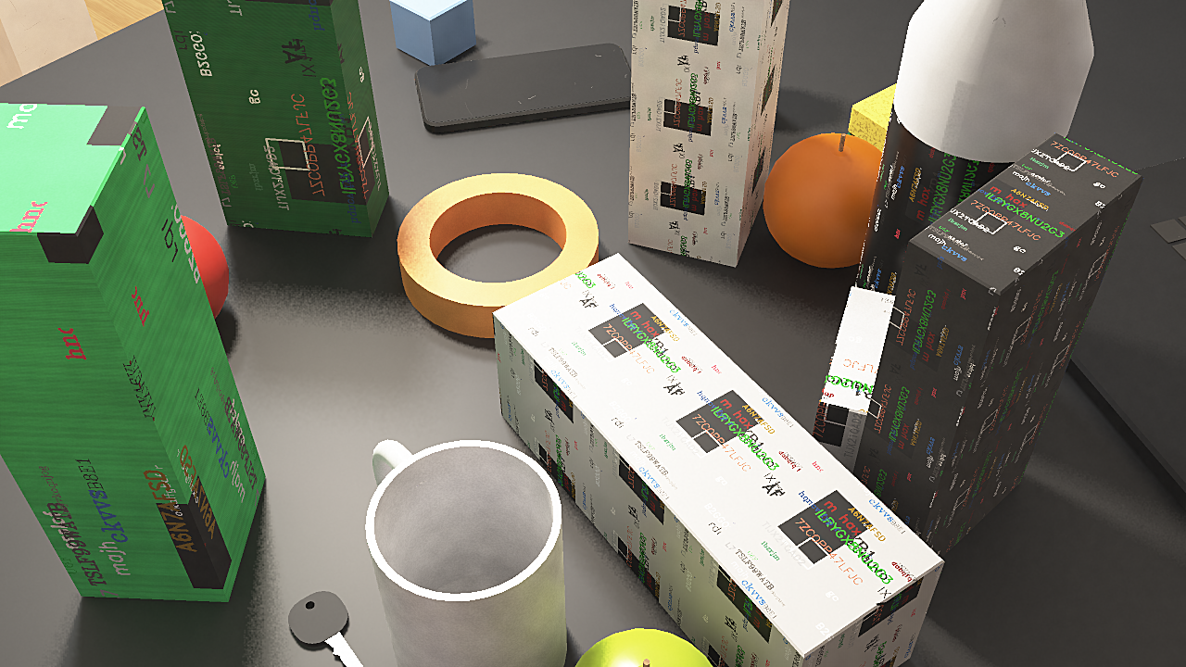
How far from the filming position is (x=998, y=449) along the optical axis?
0.512m

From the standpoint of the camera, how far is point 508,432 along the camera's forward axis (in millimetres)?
601

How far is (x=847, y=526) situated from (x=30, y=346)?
0.307m

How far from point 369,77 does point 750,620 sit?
376 mm

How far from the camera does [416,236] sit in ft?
2.192

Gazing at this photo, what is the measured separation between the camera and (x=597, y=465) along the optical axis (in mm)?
525

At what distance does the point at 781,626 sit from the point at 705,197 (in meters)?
0.281

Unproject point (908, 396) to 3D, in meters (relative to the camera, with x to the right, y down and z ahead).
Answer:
(0.121, 0.024, 0.463)

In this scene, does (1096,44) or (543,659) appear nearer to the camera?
(543,659)

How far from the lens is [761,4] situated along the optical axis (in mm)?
564

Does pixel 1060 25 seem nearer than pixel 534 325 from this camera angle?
Yes

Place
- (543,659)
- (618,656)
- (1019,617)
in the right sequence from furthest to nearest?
(1019,617) → (543,659) → (618,656)

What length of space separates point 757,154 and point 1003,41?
0.648 ft

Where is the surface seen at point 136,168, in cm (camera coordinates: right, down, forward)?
(-16.0, -5.8, 42.3)

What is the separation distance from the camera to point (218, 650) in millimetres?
518

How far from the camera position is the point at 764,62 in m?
0.608

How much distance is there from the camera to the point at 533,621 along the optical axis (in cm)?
45.5

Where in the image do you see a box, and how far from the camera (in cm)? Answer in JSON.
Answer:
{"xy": [116, 363], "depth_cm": 42.3}
